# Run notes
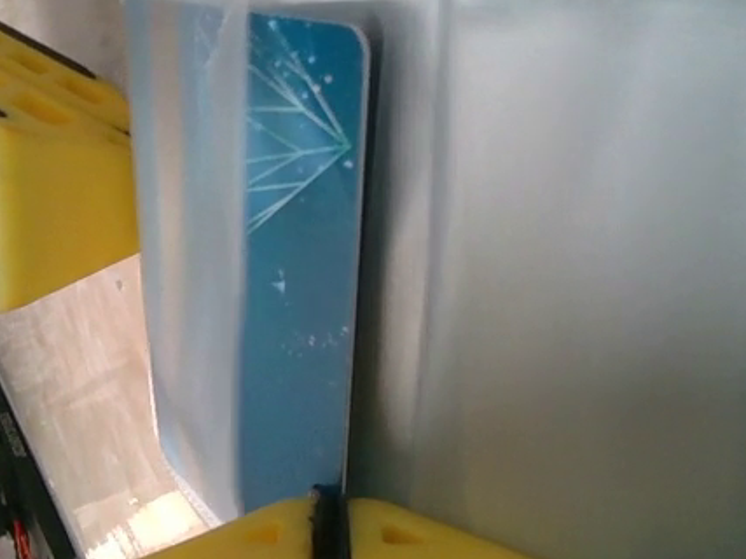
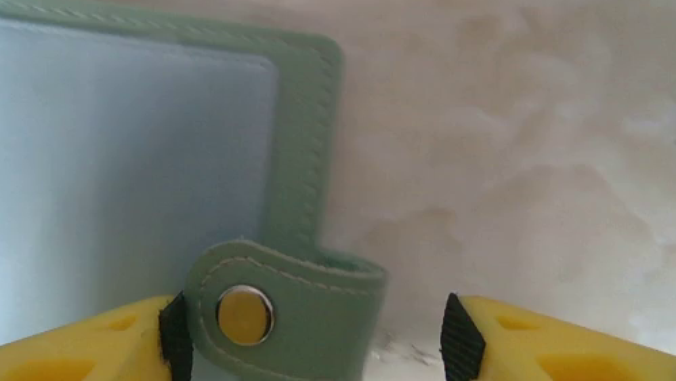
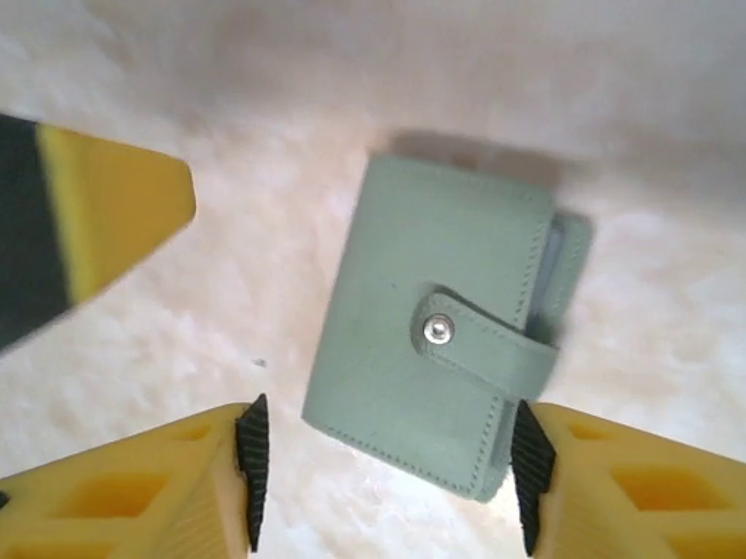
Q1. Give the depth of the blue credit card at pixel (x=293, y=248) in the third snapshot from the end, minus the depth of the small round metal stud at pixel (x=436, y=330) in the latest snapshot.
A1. -10.4 cm.

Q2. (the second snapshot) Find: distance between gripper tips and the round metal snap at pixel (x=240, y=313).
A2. 1.4 cm.

